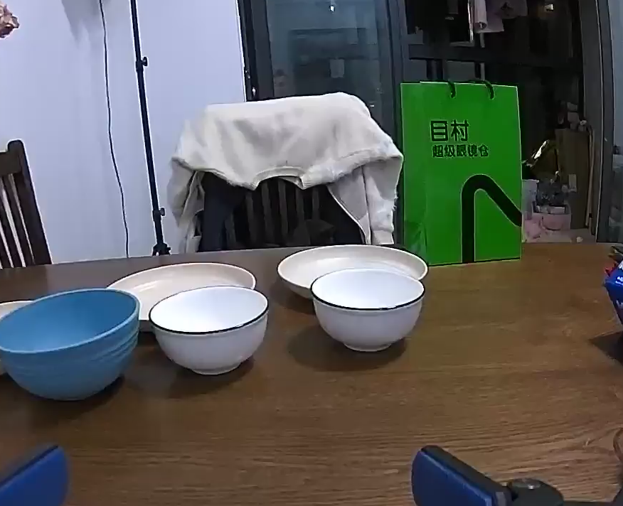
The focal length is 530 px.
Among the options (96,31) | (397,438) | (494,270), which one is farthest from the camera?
(96,31)

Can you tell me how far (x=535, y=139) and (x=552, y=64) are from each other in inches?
25.32

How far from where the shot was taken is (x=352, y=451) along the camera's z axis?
0.379 meters

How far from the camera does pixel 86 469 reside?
35.3cm

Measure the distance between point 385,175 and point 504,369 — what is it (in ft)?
3.871

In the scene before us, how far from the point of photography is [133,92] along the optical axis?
183.8cm

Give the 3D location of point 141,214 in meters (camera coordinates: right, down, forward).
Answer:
(-0.643, -0.155, 1.956)

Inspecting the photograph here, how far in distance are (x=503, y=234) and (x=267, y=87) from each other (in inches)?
62.39

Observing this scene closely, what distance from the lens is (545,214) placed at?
3807mm

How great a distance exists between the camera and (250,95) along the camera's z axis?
2.147m

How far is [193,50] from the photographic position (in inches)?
76.36

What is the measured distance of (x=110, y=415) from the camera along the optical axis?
1.404 ft

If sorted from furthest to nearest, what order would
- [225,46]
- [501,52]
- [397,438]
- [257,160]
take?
1. [501,52]
2. [225,46]
3. [257,160]
4. [397,438]

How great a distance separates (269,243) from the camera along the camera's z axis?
1649mm

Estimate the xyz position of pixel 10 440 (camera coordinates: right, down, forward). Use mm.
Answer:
(-259, 158, 383)

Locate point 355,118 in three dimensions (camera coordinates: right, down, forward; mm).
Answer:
(137, -407, 1562)

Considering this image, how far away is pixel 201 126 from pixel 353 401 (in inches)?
49.68

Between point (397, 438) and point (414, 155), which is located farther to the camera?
point (414, 155)

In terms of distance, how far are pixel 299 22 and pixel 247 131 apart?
34.86 inches

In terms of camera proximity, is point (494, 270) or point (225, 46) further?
point (225, 46)

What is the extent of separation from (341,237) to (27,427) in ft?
4.258

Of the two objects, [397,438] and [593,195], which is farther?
[593,195]

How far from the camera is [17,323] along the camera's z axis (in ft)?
1.564
